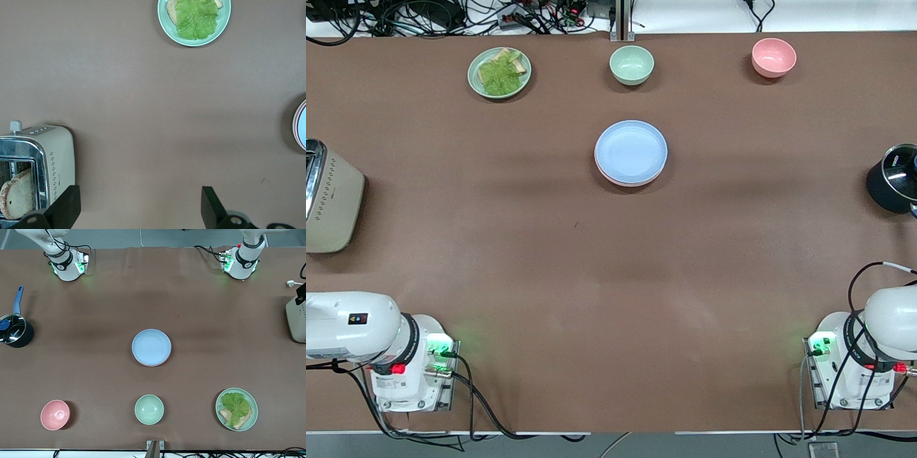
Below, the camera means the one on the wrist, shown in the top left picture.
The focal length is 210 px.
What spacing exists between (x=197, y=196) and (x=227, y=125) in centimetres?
25.1

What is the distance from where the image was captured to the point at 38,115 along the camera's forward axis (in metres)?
0.637

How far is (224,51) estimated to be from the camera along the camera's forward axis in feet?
1.967

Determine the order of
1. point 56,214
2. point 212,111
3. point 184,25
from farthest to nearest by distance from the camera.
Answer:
point 212,111 > point 184,25 > point 56,214

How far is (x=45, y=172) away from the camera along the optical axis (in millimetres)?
475

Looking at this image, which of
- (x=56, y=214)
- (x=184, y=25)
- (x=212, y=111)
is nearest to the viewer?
(x=56, y=214)

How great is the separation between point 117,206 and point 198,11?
636 mm

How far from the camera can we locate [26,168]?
504mm

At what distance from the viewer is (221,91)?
0.614 meters

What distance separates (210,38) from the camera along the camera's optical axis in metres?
0.582

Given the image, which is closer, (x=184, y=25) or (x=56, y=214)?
(x=56, y=214)

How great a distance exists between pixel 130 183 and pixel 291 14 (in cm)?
68.8

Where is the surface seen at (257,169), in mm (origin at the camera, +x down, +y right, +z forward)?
(174, 332, 642)

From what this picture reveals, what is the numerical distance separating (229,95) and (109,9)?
1.407 ft

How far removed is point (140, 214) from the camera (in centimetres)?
67.1

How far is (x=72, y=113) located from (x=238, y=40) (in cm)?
53.8

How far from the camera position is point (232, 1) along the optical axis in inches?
22.94

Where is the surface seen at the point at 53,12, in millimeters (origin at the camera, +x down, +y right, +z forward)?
(-293, -285, 598)

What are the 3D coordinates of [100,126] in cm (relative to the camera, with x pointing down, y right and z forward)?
(3.7, -16.1, 63.6)

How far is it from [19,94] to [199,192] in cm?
64.4

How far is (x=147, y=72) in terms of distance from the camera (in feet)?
2.008

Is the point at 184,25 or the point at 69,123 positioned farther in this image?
the point at 69,123

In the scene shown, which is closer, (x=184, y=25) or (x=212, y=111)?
(x=184, y=25)
